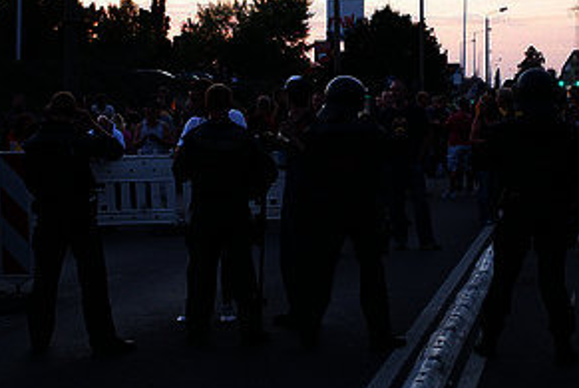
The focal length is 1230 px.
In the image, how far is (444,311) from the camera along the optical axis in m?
9.52

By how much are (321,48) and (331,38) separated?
2383 millimetres

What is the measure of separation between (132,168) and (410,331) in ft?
21.0

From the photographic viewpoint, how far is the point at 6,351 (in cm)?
844

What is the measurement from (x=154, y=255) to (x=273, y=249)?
4.62 ft

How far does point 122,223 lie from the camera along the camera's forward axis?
14677 millimetres

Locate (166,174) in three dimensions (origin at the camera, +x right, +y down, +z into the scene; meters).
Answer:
(-1.41, -0.23, 14.30)

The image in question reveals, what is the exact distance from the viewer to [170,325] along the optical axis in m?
9.30

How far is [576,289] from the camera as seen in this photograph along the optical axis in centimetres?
1075

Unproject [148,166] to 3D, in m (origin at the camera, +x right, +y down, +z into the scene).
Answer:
(-1.61, -0.32, 14.24)

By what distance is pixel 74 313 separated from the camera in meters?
10.0

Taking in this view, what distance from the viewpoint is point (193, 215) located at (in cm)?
845

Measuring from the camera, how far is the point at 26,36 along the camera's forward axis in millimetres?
66366

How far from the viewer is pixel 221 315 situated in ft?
31.6

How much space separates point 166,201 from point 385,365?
7372mm

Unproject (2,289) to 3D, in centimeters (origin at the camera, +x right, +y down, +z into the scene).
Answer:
(-262, 87, 1156)
